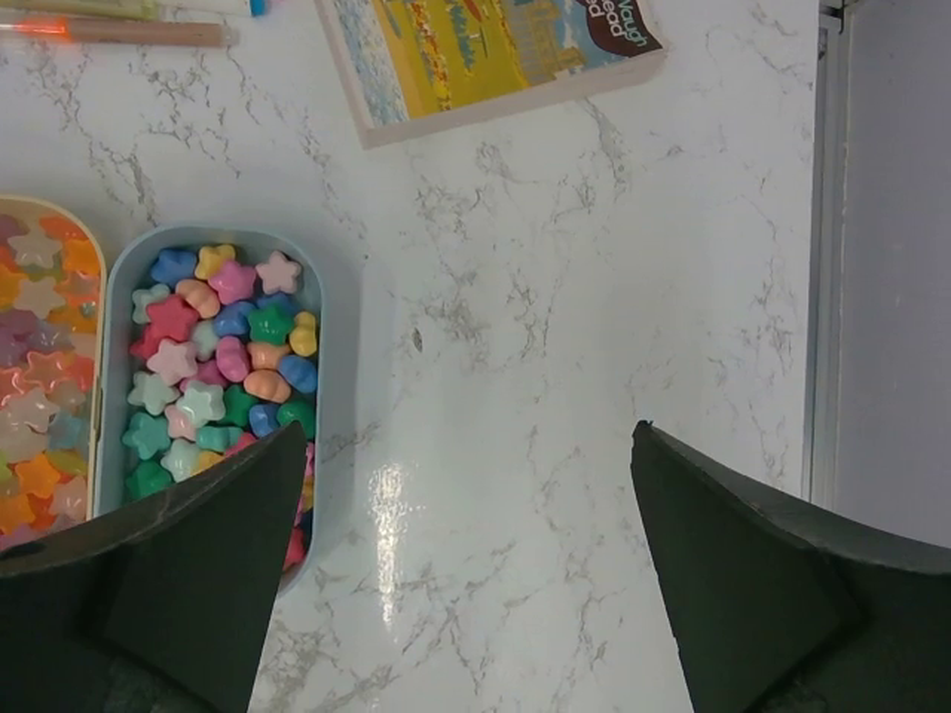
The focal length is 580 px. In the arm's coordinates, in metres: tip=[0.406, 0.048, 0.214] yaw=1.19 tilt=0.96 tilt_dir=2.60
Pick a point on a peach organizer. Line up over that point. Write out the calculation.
Peach organizer: pixel (51, 259)
Going straight down, the gripper lands at: (393, 420)
Gap right in the picture ~ -0.174 m
Gap up in the picture ~ 0.083 m
Picture right, in the arm's axes = (cos(yaw), sin(yaw)) = (cos(1.19), sin(1.19)) = (0.372, 0.928)
Picture up, in the arm's axes = (-sin(yaw), cos(yaw)) = (-0.928, 0.372)
Move = gap right * picture right + gap up * picture up = -0.174 * (0.372, 0.928) + 0.083 * (-0.928, 0.372) = (-0.142, -0.131) m
Goal = tip + move = (0.406, 0.048) + (-0.142, -0.131) = (0.264, -0.083) m
Distance to move = sqrt((-0.142)**2 + (-0.131)**2) = 0.193 m
Lined up already (within 0.02 m)? 0.193 >= 0.02, so no
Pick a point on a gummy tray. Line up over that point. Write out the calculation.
Gummy tray: pixel (130, 271)
Going straight down, the gripper lands at: (393, 420)
Gap right in the picture ~ -0.134 m
Gap up in the picture ~ 0.076 m
Picture right, in the arm's axes = (cos(yaw), sin(yaw)) = (cos(1.19), sin(1.19)) = (0.372, 0.928)
Picture up, in the arm's axes = (-sin(yaw), cos(yaw)) = (-0.928, 0.372)
Move = gap right * picture right + gap up * picture up = -0.134 * (0.372, 0.928) + 0.076 * (-0.928, 0.372) = (-0.120, -0.096) m
Goal = tip + move = (0.406, 0.048) + (-0.120, -0.096) = (0.286, -0.048) m
Distance to move = sqrt((-0.120)**2 + (-0.096)**2) = 0.154 m
Lined up already (within 0.02 m)? 0.154 >= 0.02, so no
